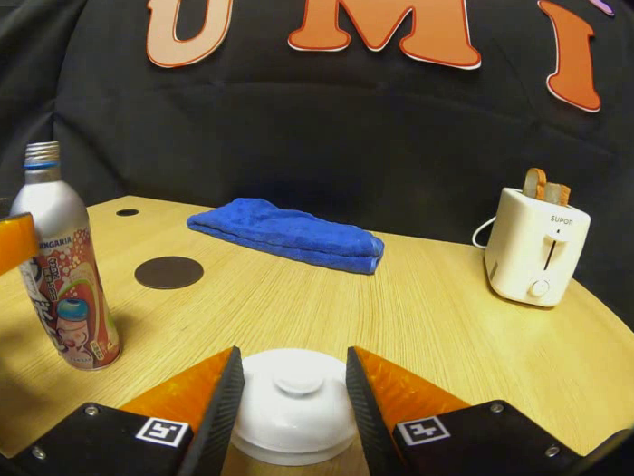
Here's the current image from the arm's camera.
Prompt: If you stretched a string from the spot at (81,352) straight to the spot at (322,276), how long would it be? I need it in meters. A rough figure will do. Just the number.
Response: 0.33

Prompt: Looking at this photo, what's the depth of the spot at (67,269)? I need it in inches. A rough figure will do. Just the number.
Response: 6

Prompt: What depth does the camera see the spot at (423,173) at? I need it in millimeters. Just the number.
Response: 515

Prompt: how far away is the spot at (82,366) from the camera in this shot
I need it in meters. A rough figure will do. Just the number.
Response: 0.17

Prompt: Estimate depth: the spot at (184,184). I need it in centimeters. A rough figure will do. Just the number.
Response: 64

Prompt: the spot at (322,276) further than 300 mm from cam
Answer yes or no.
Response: Yes

